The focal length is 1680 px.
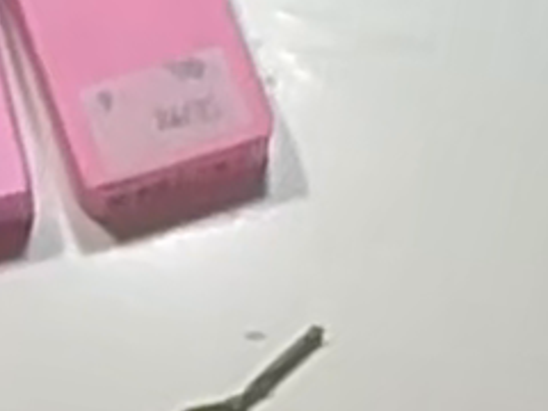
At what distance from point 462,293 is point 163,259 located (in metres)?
0.066

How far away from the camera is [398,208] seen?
381mm

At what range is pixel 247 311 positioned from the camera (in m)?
0.368

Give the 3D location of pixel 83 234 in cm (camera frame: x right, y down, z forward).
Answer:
(-4.2, 0.6, 37.1)

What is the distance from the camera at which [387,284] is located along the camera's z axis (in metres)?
0.373

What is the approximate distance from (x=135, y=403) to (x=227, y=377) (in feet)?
0.067

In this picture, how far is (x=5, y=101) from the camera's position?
14.25 inches

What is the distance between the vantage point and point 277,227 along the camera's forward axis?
1.238 ft

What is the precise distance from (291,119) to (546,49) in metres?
0.061

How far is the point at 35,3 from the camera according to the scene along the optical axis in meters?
0.369

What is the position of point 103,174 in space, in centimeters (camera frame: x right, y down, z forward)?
(-3.6, -0.7, 35.7)

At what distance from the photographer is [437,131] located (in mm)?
388

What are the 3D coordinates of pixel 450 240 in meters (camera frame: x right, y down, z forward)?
(0.039, 0.008, 0.377)

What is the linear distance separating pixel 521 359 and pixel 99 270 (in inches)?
3.68

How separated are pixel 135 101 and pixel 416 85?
6.8 centimetres

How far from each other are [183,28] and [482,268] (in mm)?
84

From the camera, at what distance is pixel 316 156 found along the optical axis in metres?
0.384

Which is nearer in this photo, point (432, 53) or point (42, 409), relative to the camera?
point (42, 409)

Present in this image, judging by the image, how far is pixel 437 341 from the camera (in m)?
0.368
